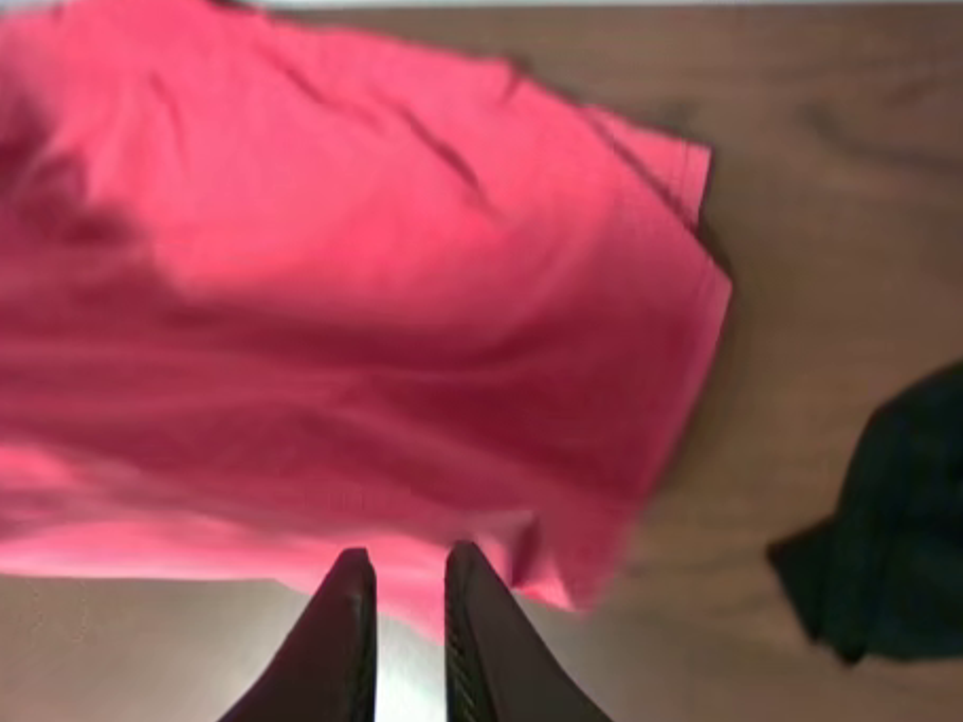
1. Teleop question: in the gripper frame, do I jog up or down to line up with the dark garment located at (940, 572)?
down
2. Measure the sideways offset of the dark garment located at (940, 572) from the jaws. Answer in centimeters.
right 24.2 cm
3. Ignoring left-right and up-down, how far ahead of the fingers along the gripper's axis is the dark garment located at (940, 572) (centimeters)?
16.8 cm
